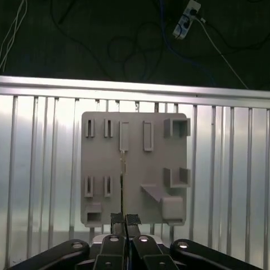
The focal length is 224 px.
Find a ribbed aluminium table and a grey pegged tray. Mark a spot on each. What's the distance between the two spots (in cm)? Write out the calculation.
Ribbed aluminium table: at (32, 186), depth ≈ 43.0 cm
Grey pegged tray: at (156, 163), depth ≈ 43.7 cm
Gap across the image ≈ 24.4 cm
Depth gap = 43.7 − 43.0 = 0.7 cm
Distance = √(gap across the image² + depth gap²) = √(24.4² + 0.7²) = 24.4 cm
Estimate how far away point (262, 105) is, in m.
0.463
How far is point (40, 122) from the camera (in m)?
0.434
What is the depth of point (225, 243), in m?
0.448
